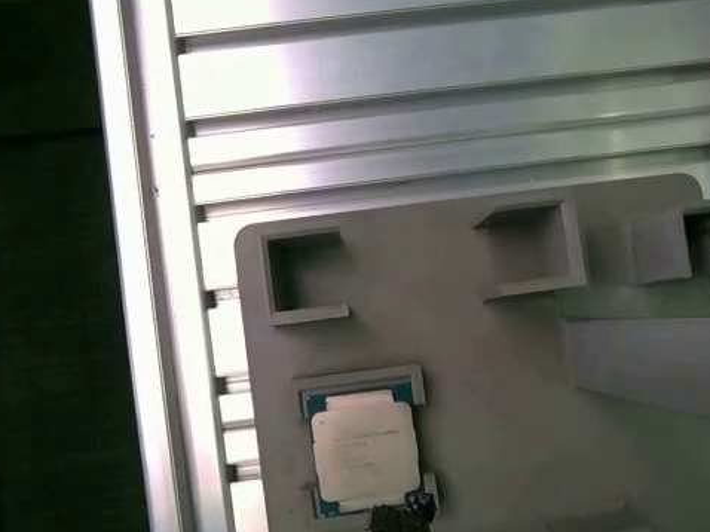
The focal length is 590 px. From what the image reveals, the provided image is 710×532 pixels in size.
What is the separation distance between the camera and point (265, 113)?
28.2 centimetres

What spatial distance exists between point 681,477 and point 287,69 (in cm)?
26.3

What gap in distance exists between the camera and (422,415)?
261 mm

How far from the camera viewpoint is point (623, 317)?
267 mm

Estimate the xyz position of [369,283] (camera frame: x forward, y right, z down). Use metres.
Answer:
(0.267, 0.006, 0.008)

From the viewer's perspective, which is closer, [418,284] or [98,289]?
[418,284]

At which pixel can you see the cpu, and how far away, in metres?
(360, 449), 0.244 metres

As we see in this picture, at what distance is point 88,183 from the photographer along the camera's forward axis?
1.119 metres

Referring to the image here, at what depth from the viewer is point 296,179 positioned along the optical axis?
10.98 inches

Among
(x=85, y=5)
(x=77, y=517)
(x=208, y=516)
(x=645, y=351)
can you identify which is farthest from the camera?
(x=85, y=5)

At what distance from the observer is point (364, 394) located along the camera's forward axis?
248 millimetres

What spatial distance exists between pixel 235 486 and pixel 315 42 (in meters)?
0.210

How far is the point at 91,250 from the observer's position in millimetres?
1110

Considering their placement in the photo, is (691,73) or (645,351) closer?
(645,351)

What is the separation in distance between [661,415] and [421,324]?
11.9cm

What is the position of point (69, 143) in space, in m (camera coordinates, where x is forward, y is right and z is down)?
(1.126, -0.539, -0.231)

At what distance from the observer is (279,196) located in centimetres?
27.9

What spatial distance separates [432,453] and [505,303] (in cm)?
7.5
